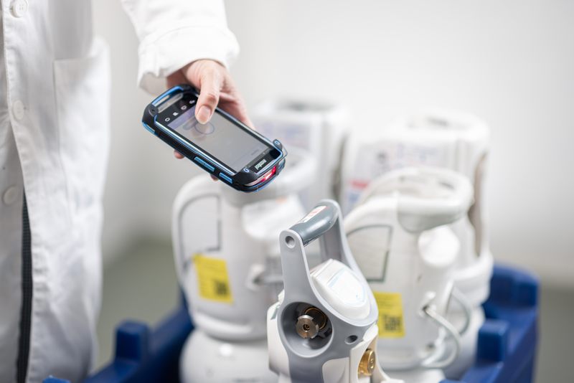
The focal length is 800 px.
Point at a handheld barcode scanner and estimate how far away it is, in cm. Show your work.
Position in the image: (214, 141)
Edges: (150, 104), (276, 176)
Apparent size = √((276 − 150)² + (176 − 104)²) = 145 px
Actual size ≈ 14.7 cm
Depth = focal length × actual size ÷ apparent size = 800 × 14.7 ÷ 145 = 81.1 cm
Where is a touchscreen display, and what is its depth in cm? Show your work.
Position in the image: (217, 136)
Edges: (162, 113), (258, 156)
Apparent size = √((258 − 162)² + (156 − 113)²) = 105 px
Actual size ≈ 10.8 cm
Depth = focal length × actual size ÷ apparent size = 800 × 10.8 ÷ 105 = 82.3 cm
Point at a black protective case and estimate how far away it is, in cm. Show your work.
Position in the image: (207, 158)
Edges: (146, 108), (272, 180)
Apparent size = √((272 − 146)² + (180 − 108)²) = 145 px
Actual size ≈ 14.4 cm
Depth = focal length × actual size ÷ apparent size = 800 × 14.4 ÷ 145 = 79.4 cm
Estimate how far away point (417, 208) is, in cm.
86.7
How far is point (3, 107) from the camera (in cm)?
84.5
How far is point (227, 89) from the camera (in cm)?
85.8
